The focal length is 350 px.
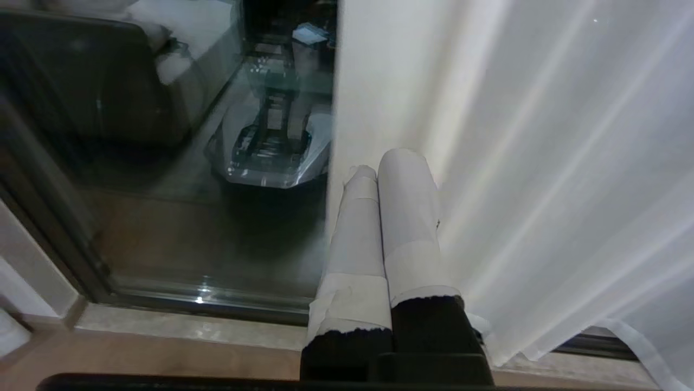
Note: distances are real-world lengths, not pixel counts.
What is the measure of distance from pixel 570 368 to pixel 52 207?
165.4 centimetres

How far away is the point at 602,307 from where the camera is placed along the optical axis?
851 millimetres

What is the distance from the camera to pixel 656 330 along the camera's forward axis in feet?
3.73

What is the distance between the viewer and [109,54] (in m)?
0.62

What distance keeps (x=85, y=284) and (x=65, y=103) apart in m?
0.71

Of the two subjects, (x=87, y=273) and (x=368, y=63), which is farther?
(x=87, y=273)

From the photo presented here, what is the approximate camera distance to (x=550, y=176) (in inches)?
24.01

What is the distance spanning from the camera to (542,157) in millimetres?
596

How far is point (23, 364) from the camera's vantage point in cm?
105.0

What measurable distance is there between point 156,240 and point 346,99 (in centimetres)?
78.6

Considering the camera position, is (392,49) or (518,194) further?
(518,194)

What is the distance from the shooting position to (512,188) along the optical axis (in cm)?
64.5

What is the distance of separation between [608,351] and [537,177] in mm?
1051

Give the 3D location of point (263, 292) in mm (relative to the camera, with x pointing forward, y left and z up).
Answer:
(1154, 285, -310)

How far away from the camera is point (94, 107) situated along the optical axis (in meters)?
0.69

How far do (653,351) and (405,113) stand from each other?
1.33m

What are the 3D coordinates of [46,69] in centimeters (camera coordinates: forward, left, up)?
(63.4, 56.5, 24.4)

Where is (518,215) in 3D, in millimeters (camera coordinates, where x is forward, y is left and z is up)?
(667, -327, -31)

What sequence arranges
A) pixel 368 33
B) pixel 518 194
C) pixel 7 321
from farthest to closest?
pixel 7 321 > pixel 518 194 > pixel 368 33

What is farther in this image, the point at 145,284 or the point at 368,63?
the point at 145,284

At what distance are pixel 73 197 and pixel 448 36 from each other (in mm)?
963

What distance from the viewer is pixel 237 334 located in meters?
1.15

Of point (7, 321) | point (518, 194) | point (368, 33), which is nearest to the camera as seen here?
point (368, 33)
